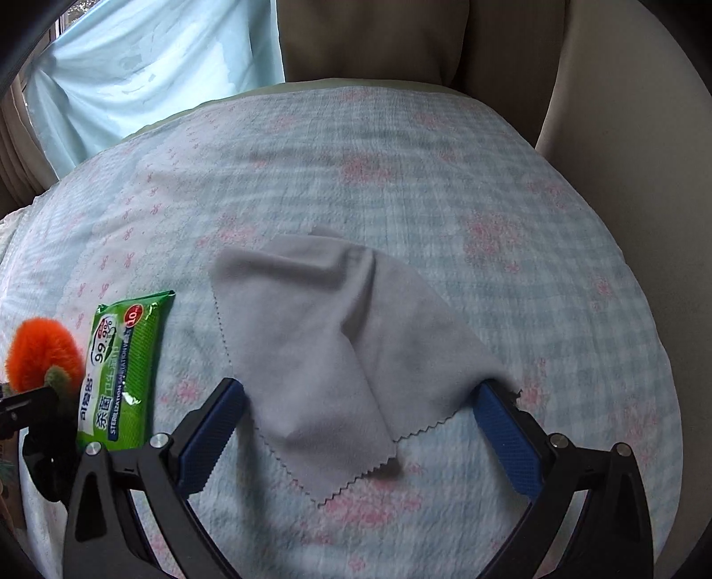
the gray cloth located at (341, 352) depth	4.5 inches
